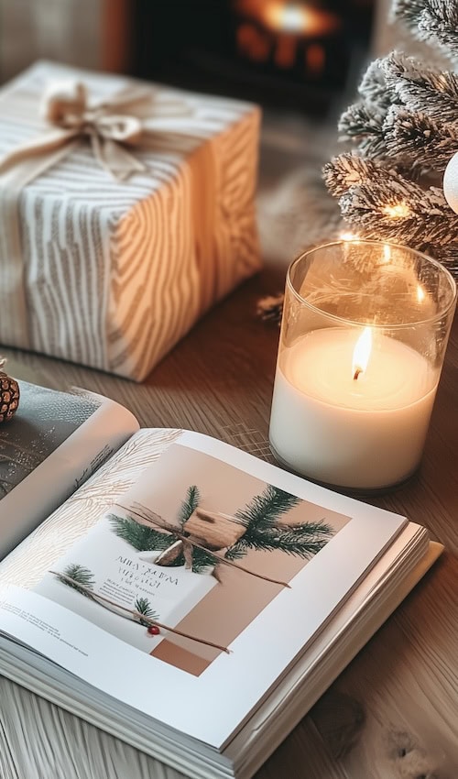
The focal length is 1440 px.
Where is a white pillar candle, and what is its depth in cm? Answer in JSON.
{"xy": [351, 410], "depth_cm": 76.2}
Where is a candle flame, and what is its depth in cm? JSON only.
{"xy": [362, 352], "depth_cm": 77.3}
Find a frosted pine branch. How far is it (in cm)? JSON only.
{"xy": [364, 174], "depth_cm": 80.2}
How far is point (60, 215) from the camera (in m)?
0.88
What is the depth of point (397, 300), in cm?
81.0
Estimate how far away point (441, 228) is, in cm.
80.3
